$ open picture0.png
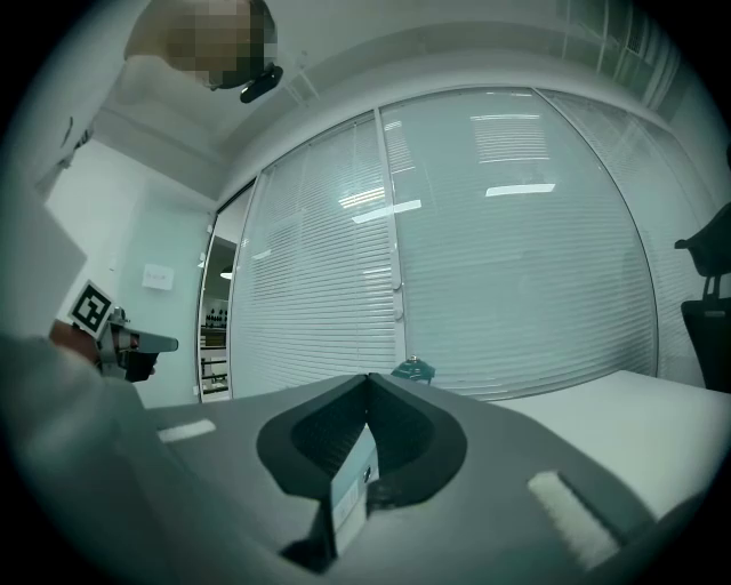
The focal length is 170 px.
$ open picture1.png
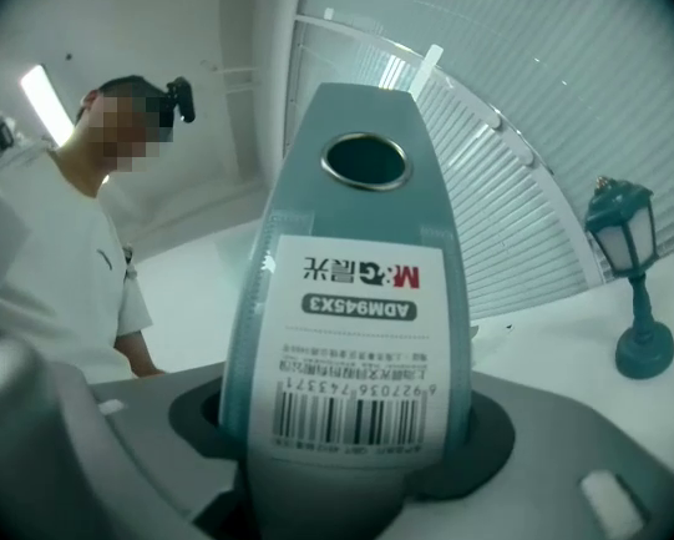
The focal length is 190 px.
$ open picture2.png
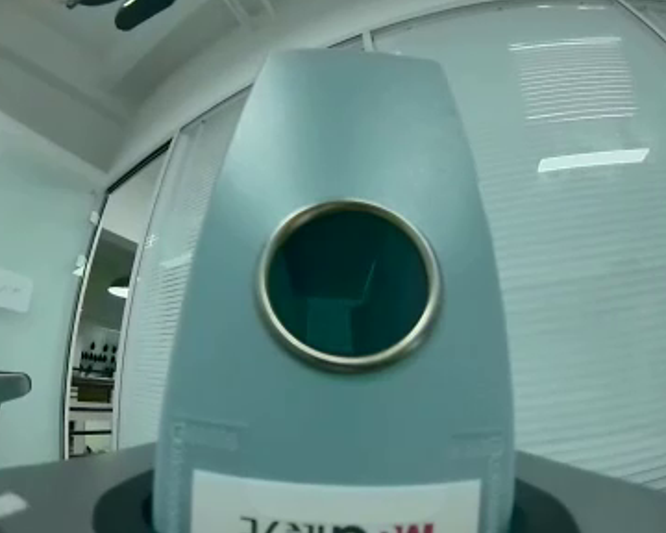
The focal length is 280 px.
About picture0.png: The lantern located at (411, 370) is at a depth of 268 mm.
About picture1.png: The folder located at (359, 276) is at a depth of 66 mm.
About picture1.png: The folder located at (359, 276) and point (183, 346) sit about 2394 mm from each other.
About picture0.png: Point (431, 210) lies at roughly 566 mm from the camera.
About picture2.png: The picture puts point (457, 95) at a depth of 677 mm.
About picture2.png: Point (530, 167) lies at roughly 531 mm from the camera.
